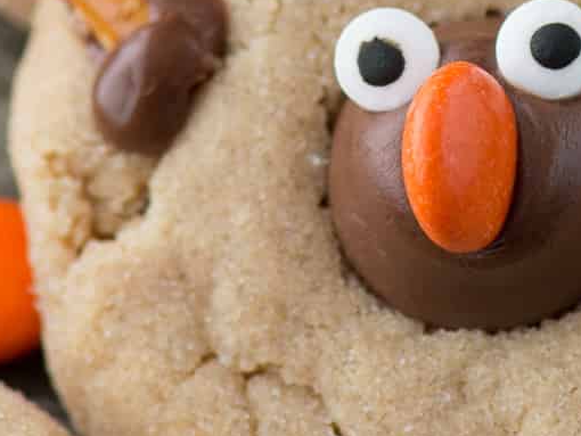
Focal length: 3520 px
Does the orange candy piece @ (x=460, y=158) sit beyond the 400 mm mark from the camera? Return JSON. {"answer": false}
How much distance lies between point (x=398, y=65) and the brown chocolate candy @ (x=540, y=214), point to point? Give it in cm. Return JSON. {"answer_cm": 1.4}
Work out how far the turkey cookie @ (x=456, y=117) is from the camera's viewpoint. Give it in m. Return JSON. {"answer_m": 0.232}
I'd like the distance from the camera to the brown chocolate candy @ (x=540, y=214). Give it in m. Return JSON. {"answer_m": 0.238}
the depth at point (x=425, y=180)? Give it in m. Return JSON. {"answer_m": 0.232}
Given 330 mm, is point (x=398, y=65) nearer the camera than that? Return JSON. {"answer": true}
